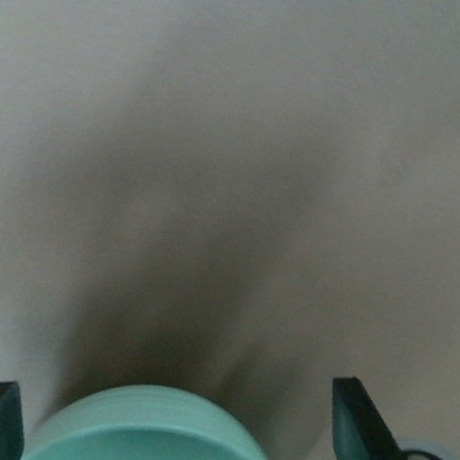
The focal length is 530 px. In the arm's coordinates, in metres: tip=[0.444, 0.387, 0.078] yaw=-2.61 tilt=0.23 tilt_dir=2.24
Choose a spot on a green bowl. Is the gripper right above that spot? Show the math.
Green bowl: pixel (137, 457)
Spot straight below the gripper: (183, 268)
Offset right in the picture ≈ -0.022 m
Offset up in the picture ≈ -0.075 m
Picture right, in the arm's axes = (cos(yaw), sin(yaw)) = (cos(-2.61), sin(-2.61)) = (-0.862, -0.507)
Picture up, in the arm's axes = (-sin(yaw), cos(yaw)) = (0.507, -0.862)
Move = offset right * picture right + offset up * picture up = -0.022 * (-0.862, -0.507) + (-0.075) * (0.507, -0.862) = (-0.019, 0.076) m
Goal = tip + move = (0.444, 0.387) + (-0.019, 0.076) = (0.425, 0.463) m
Length of the move = sqrt((-0.019)^2 + 0.076^2) = 0.078 m
Lined up (within 0.02 m)? 0.078 >= 0.02, so no
